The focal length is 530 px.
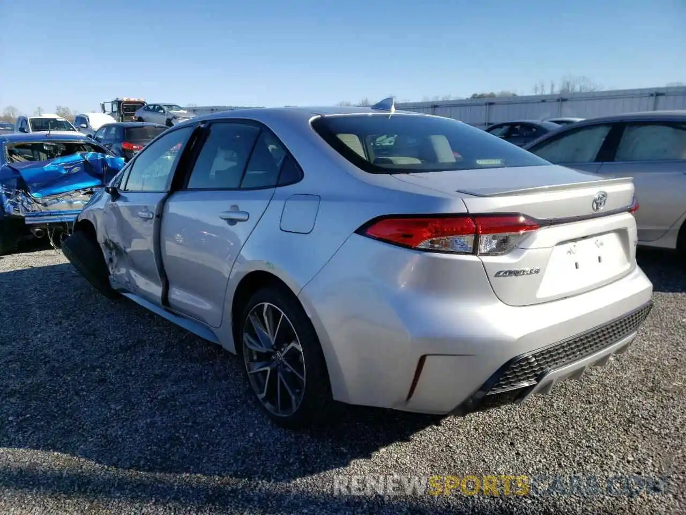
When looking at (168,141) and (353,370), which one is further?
(168,141)

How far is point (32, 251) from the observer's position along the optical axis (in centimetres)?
704

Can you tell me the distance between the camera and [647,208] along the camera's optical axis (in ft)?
16.6

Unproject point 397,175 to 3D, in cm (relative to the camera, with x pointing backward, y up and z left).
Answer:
(-233, 36, -24)

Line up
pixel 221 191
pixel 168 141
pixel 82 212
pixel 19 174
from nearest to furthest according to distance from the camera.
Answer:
pixel 221 191, pixel 168 141, pixel 82 212, pixel 19 174

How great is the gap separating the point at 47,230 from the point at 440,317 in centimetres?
612

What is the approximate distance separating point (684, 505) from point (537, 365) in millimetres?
794

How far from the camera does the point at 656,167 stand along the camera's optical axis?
5070mm

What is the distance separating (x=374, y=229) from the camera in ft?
6.91

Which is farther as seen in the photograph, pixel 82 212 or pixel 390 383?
pixel 82 212

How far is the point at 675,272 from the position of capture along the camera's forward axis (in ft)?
17.2

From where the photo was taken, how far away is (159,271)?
3555 millimetres

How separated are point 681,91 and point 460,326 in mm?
21858

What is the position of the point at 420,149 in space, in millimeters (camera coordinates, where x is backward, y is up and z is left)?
(-2756, 561, -407)

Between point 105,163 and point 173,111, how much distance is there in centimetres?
2326

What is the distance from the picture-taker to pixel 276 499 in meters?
2.19

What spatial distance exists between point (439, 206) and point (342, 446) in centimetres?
129

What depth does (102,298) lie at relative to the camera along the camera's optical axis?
16.2 ft

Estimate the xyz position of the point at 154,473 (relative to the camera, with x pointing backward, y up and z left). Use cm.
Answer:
(-237, -97, 85)

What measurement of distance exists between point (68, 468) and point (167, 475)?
1.58ft

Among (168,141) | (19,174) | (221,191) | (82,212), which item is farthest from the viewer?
(19,174)

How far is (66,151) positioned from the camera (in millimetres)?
7562

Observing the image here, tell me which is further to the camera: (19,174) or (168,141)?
(19,174)
